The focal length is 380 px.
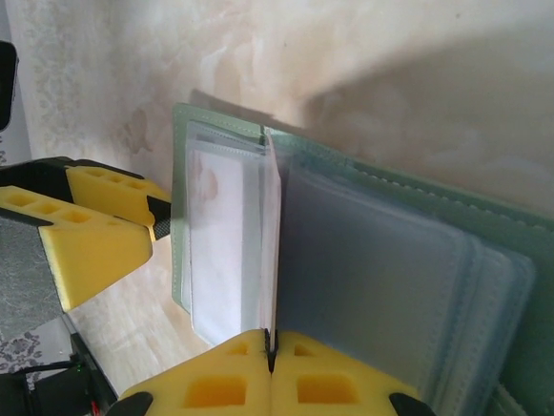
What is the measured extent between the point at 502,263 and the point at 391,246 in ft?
0.088

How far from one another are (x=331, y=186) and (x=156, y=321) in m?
0.199

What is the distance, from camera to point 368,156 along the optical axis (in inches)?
4.05

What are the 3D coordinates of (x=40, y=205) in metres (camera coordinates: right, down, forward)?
(-0.095, -0.001, 0.148)

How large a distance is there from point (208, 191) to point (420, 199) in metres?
0.093

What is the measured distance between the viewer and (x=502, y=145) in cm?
7.7

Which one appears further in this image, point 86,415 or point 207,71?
point 86,415

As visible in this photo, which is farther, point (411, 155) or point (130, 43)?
point (130, 43)

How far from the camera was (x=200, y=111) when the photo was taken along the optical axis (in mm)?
163

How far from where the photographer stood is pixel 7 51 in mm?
168

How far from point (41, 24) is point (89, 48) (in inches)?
7.16

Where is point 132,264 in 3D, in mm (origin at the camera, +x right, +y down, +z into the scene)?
(-60, 23, 154)

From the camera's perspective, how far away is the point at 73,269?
0.138 meters

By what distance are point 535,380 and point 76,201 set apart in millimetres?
199

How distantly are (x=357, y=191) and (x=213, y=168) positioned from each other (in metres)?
0.070

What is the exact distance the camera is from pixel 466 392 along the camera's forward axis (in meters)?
0.088

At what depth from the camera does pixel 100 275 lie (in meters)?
0.146

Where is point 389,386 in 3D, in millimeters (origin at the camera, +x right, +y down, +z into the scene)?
(20, 31, 65)

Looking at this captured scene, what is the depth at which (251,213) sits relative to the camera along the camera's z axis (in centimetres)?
14.0

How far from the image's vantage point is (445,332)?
0.295 feet

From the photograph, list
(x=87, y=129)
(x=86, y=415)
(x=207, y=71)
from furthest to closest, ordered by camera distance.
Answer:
(x=86, y=415) → (x=87, y=129) → (x=207, y=71)

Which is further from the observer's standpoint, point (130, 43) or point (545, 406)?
point (130, 43)

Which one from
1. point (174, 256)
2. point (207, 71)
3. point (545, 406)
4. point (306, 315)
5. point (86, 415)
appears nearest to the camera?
point (545, 406)
